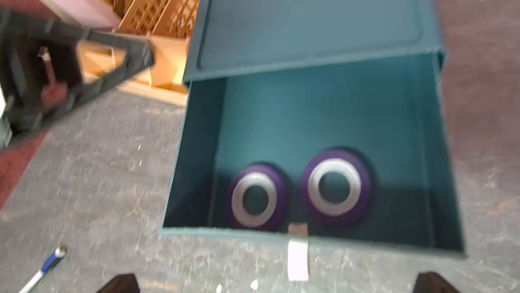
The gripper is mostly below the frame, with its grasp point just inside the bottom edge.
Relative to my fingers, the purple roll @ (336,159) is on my right.
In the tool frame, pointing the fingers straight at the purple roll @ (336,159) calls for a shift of 5.1 centimeters to the right and 4.4 centimeters down.
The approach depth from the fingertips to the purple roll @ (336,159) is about 13.9 centimeters.
